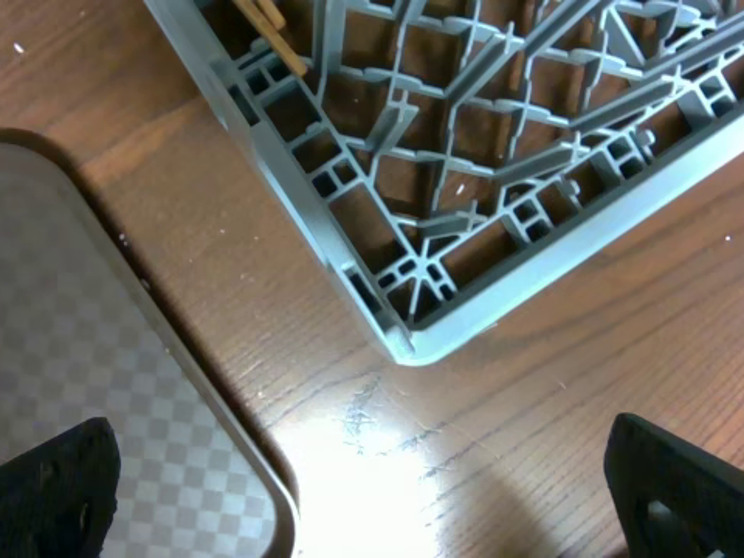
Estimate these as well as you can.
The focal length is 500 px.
Am I to the right of the grey rack at [425, 327], meaning I should slide left? Yes or no?

no

